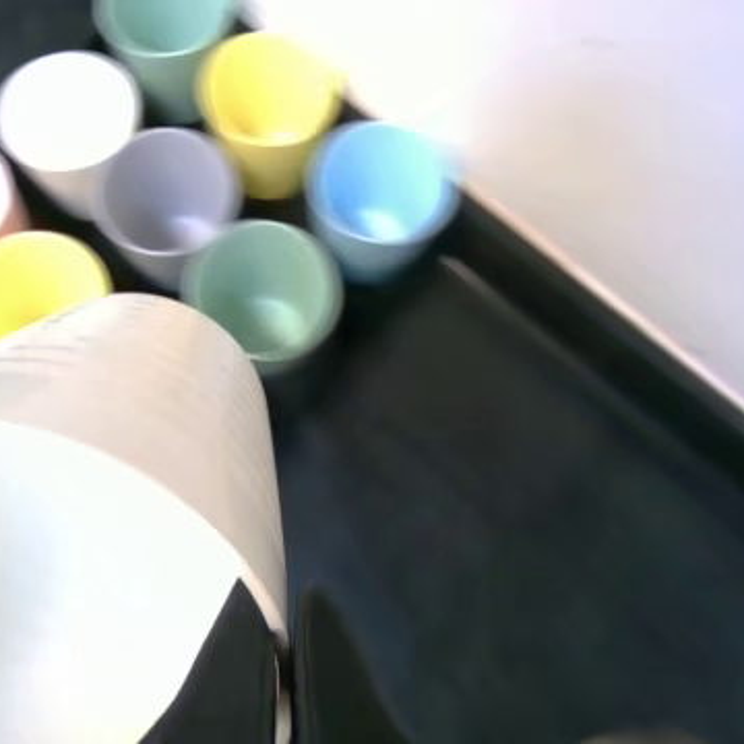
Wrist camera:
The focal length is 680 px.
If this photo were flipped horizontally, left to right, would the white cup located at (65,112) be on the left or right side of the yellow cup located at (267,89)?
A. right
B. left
A. right
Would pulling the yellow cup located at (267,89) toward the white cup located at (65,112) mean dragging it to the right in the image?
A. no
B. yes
A. no
